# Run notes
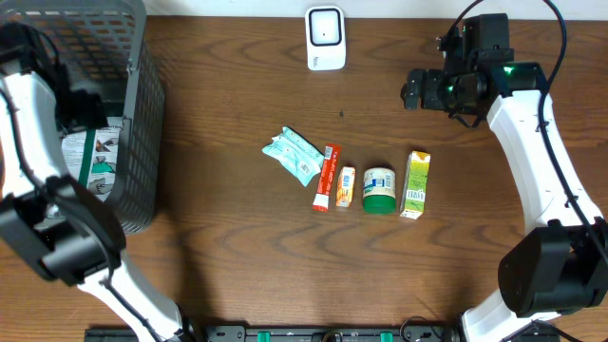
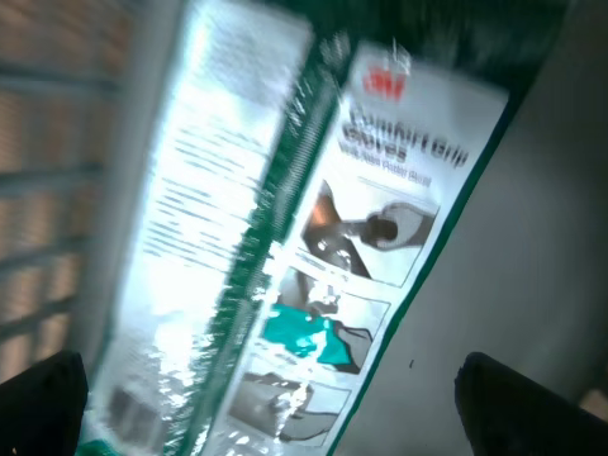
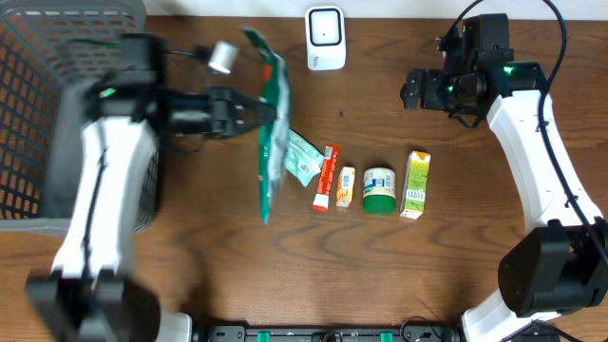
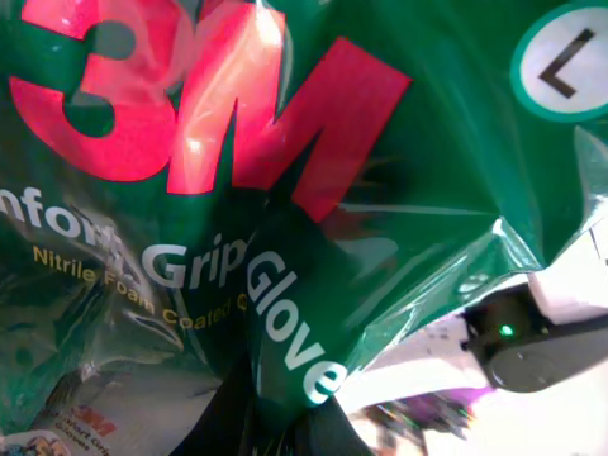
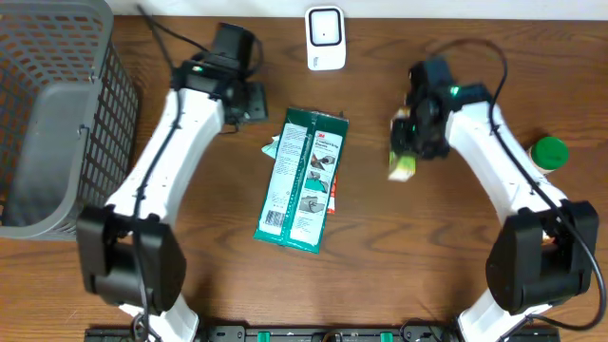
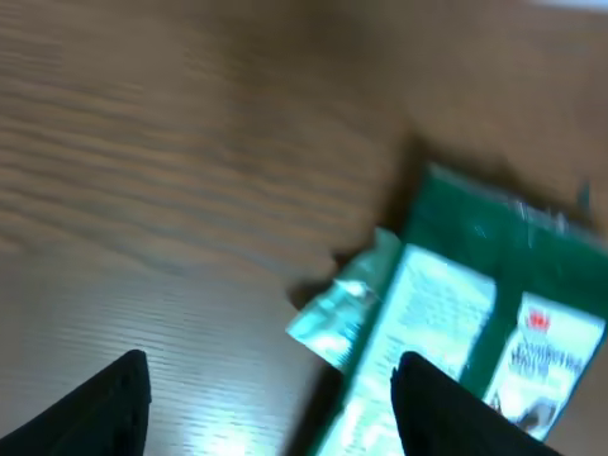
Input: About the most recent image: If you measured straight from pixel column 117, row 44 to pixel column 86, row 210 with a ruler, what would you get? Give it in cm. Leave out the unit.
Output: 9.3
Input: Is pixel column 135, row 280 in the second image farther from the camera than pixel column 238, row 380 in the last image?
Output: nope
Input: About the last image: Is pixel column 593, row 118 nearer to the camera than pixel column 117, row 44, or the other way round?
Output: pixel column 117, row 44
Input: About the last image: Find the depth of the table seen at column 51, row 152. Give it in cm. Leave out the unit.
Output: 21.5
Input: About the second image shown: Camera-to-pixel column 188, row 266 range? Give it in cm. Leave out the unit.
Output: 19.7
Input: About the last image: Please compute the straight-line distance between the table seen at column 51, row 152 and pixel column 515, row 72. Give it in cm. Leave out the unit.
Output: 27.8
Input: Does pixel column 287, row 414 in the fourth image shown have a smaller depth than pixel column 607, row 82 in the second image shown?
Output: yep
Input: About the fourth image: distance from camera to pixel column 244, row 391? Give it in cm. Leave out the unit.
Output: 7.2
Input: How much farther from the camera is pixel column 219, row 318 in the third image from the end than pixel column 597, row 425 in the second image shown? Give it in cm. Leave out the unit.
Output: 2.8
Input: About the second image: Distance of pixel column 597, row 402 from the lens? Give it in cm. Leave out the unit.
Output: 23.5
